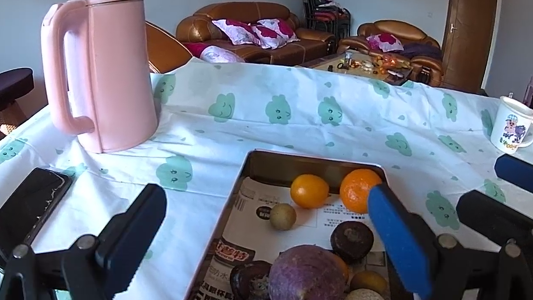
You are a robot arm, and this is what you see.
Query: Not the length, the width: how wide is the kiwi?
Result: ~1.0 inches
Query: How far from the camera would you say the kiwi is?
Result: ~9.1 inches
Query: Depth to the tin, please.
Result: ~10.7 inches
